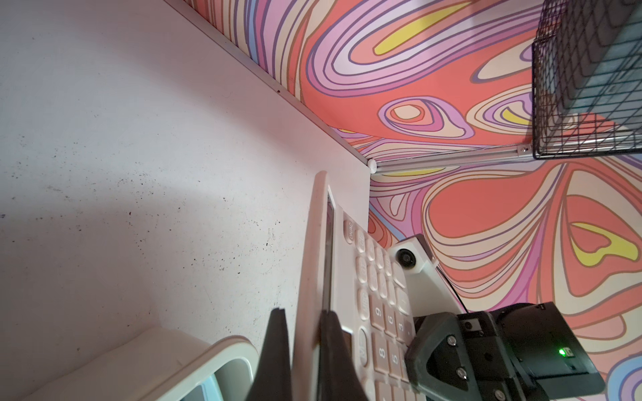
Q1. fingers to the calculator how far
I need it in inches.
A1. 2.0 inches

